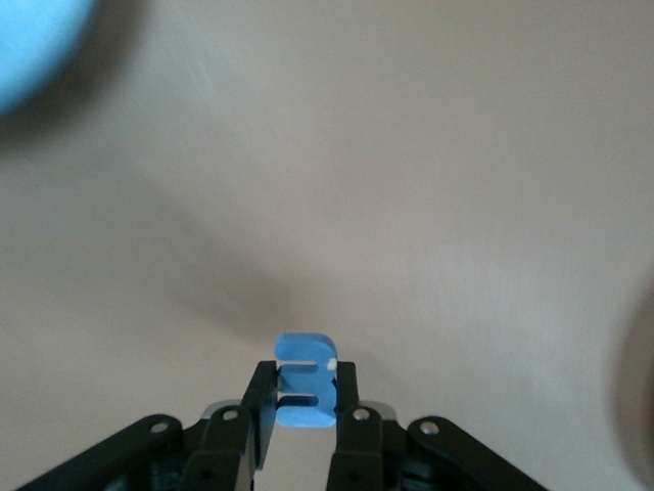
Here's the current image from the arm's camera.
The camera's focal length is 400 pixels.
Which lies at the greater depth: point (445,301) or the small blue letter at (306,389)?
Point (445,301)

Length of the straight line joining the small blue letter at (306,389) and point (518,124)?
6.6 in

How far away does point (518,124) sit from the point where this was shot?
8.0 in

What's the camera's distance to point (563,380)?
8.6 in

Guess how far point (618,387) is from the lens.
8.7 in

What's the straight distance from point (221,400) over to point (563,380)?
7.5 in

